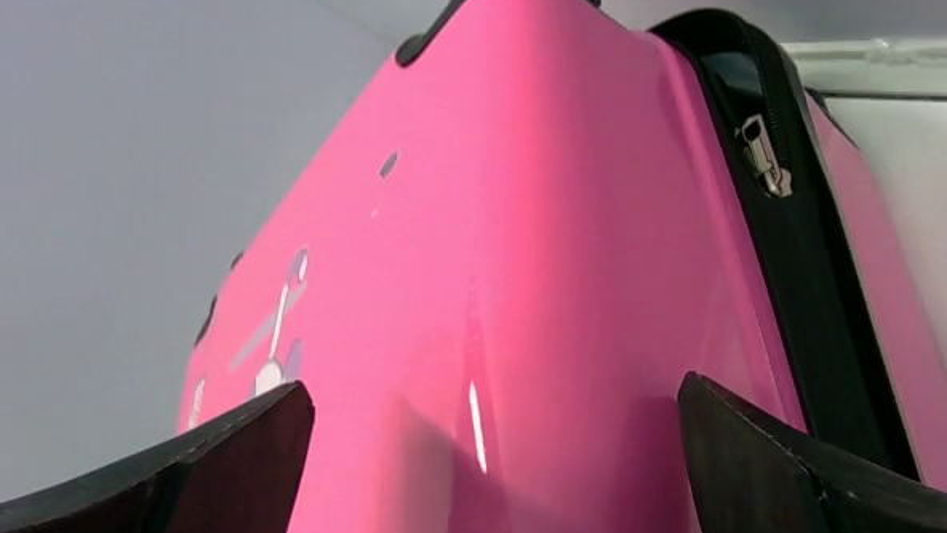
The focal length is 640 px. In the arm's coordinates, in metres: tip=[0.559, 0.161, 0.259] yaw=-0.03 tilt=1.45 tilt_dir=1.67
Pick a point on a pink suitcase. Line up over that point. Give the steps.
Pink suitcase: at (567, 212)
Going straight down, the gripper lands at: (552, 405)
Error right in the picture ≈ 0.007 m
Error up in the picture ≈ 0.058 m
Picture right, in the arm's axes = (cos(yaw), sin(yaw)) = (cos(-0.03), sin(-0.03)) = (1.000, -0.030)
Picture up, in the arm's axes = (-sin(yaw), cos(yaw)) = (0.030, 1.000)
Move = error right × picture right + error up × picture up = 0.007 × (1.000, -0.030) + 0.058 × (0.030, 1.000) = (0.009, 0.058) m
Goal = tip + move = (0.559, 0.161) + (0.009, 0.058) = (0.568, 0.219) m
Distance to move = √(0.009² + 0.058²) = 0.059 m
Lined up to begin with (within 0.02 m)? 0.059 ≥ 0.02, so no
